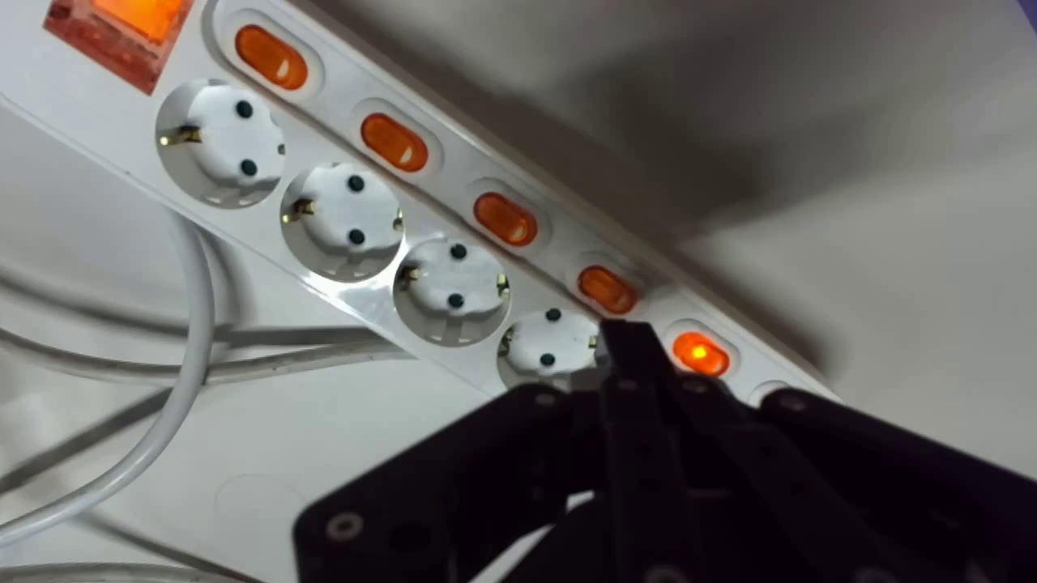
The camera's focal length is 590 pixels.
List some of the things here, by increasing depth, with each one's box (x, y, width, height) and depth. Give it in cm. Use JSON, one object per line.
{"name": "white power strip", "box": [0, 0, 835, 402], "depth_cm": 20.3}
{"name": "white cable", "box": [0, 212, 215, 335], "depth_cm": 22.1}
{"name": "white cable", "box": [0, 328, 413, 58], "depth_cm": 23.9}

